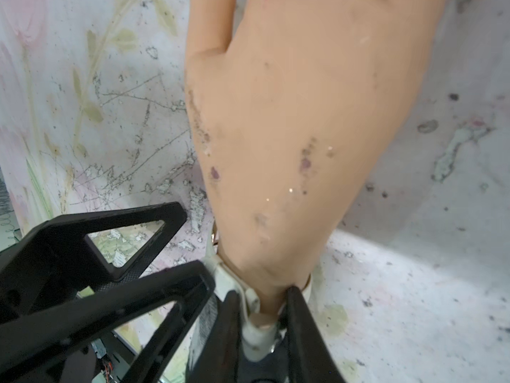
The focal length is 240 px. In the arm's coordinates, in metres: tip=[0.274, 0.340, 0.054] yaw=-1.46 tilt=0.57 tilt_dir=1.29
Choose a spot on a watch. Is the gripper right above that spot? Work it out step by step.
Watch: pixel (253, 331)
Going straight down, the gripper lands at: (260, 303)
Error right in the image ≈ 0.002 m
Error up in the image ≈ -0.003 m
Image right, in the arm's axes = (cos(yaw), sin(yaw)) = (cos(-1.46), sin(-1.46)) = (0.111, -0.994)
Image up, in the arm's axes = (-sin(yaw), cos(yaw)) = (0.994, 0.111)
Move = error right * image right + error up * image up = 0.002 * (0.111, -0.994) + (-0.003) * (0.994, 0.111) = (-0.003, -0.002) m
Target = tip + move = (0.274, 0.340) + (-0.003, -0.002) = (0.271, 0.338) m
Length of the move = sqrt((-0.003)^2 + (-0.002)^2) = 0.004 m
Lined up (within 0.02 m)? 0.004 < 0.02, so yes
